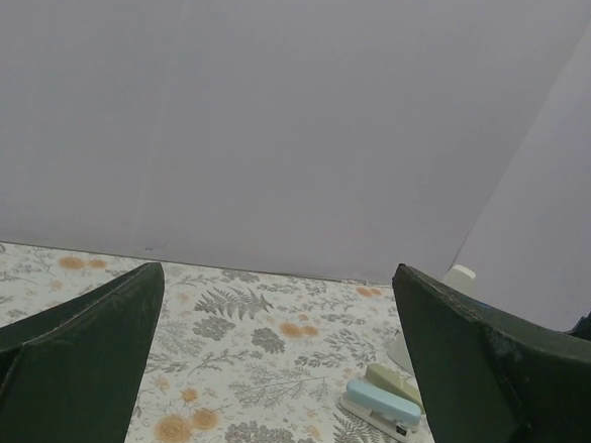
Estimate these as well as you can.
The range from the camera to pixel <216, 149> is 28.7 in.
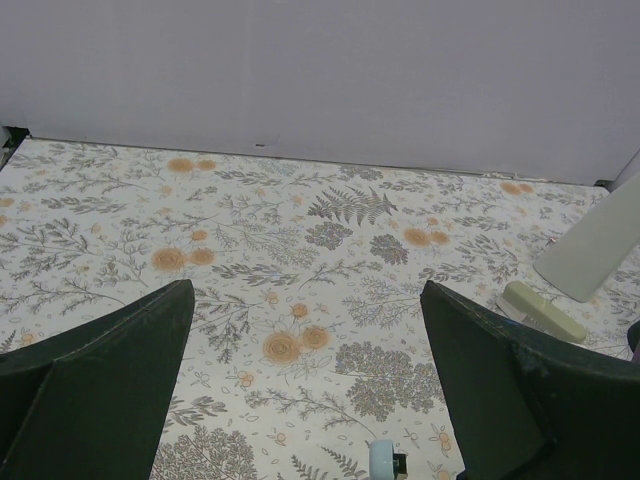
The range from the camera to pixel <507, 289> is 20.1 in.
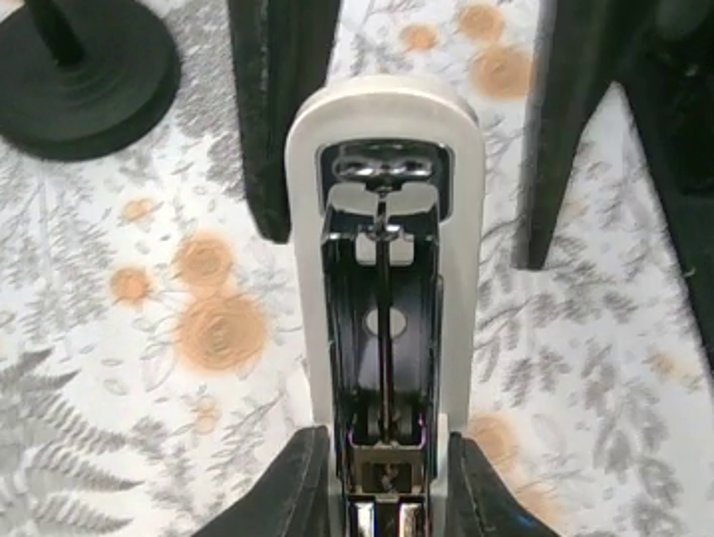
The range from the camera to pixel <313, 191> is 4.7 in.
